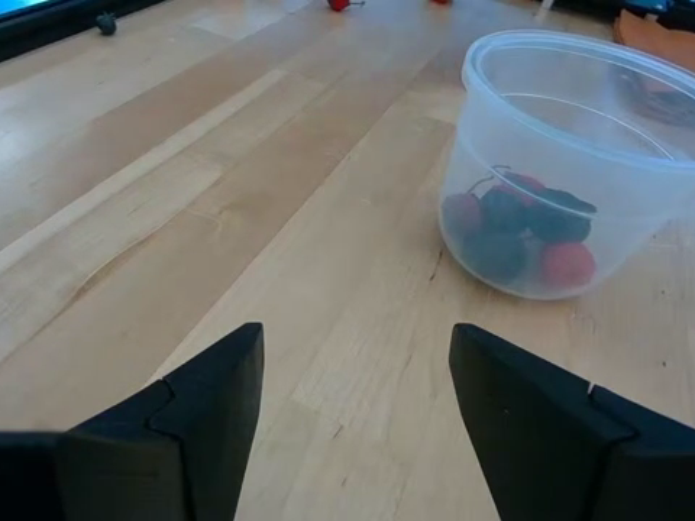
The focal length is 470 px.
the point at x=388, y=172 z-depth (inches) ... 11.5
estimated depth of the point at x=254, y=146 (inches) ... 11.3
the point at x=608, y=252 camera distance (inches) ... 8.1
